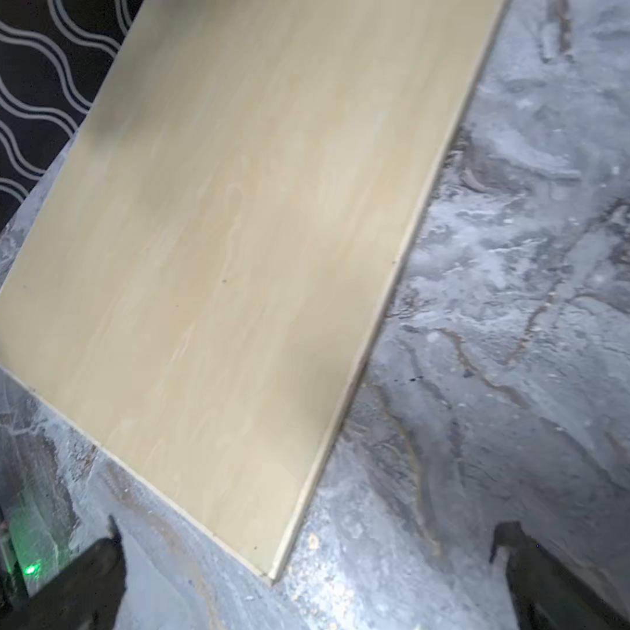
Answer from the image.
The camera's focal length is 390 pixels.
How far away along the pointing direction is the pale wooden board located at (191, 302) from the gripper fingertips? No need to be exact. Say it as you would aloud.
Six inches.
Is the pale wooden board located at (191, 302) left or right of the gripper, and by how much? No need to be exact. Say it as you would aloud.
Left: three inches.
